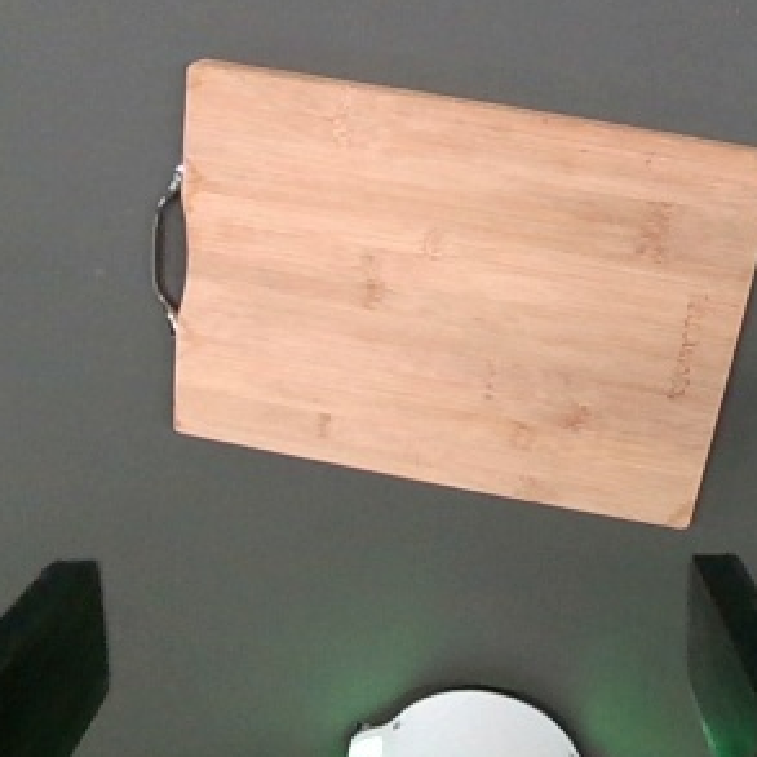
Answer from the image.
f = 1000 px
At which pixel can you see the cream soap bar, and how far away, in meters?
I can't spot any cream soap bar.
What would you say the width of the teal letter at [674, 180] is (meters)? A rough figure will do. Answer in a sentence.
I can't spot any teal letter.
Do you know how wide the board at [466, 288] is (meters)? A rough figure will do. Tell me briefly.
Approximately 0.33 m.
